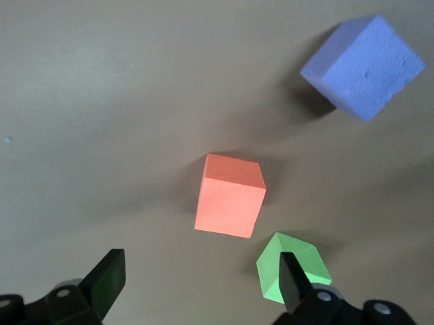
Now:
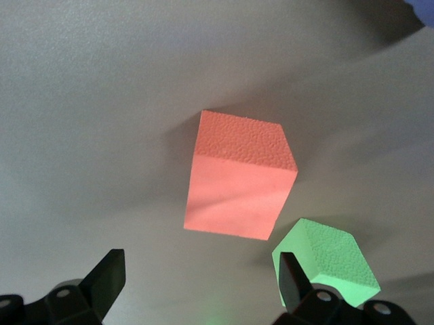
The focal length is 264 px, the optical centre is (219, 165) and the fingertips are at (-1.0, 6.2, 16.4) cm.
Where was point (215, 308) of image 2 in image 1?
[209, 316]
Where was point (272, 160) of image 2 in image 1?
[251, 182]
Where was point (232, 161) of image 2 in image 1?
[226, 182]
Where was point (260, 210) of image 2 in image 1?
[244, 215]
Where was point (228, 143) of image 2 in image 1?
[224, 172]
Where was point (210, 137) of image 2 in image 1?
[213, 168]
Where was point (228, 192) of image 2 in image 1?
[224, 203]
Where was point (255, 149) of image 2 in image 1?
[241, 176]
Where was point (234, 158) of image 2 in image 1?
[228, 180]
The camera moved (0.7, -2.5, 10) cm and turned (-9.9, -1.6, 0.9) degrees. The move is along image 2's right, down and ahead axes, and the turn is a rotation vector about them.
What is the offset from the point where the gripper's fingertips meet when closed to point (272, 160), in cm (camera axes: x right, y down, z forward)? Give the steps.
Match in image 1: (251, 182)
Lens distortion: small
Without the rotation = (251, 182) rotated by (9.9, 1.6, -0.9) degrees = (259, 136)
Shift in y = 136 - 160 = -24 px
Pixels from centre = 136 - 165 = -29 px
Depth = (focal length * move down - pixels from centre * move ahead) / shift = (264 * (-2.5) - (-29) * 10) / (-24) = (-660 - (-290)) / (-24) = -370 / (-24) = 15.4 cm
Right of the camera = (x - centre x) * depth / focal length = (272 - 219) * 15.4 / 264 = 3.1 cm
Down from the camera = (y - centre y) * depth / focal length = (160 - 165) * 15.4 / 264 = -0.3 cm
From the fingertips = (right, down, depth) - fingertips = (3.1, -0.3, 15.4) - (-1.0, 6.2, 16.4) = (4.1, -6.5, -1.0) cm
Between the fingers? no
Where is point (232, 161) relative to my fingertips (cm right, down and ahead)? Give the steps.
Match in image 1: (226, 182)
Lens distortion: small
Without the rotation = (226, 182) rotated by (9.9, 1.6, -0.9) degrees = (233, 136)
Shift in y = 136 - 161 = -25 px
Pixels from centre = 136 - 165 = -29 px
Depth = (focal length * move down - pixels from centre * move ahead) / shift = (264 * (-2.5) - (-29) * 10) / (-25) = (-660 - (-290)) / (-25) = -370 / (-25) = 14.8 cm
Right of the camera = (x - centre x) * depth / focal length = (232 - 219) * 14.8 / 264 = 0.7 cm
Down from the camera = (y - centre y) * depth / focal length = (161 - 165) * 14.8 / 264 = -0.2 cm
From the fingertips = (right, down, depth) - fingertips = (0.7, -0.2, 14.8) - (-1.0, 6.2, 16.4) = (1.7, -6.4, -1.6) cm
Between the fingers? no
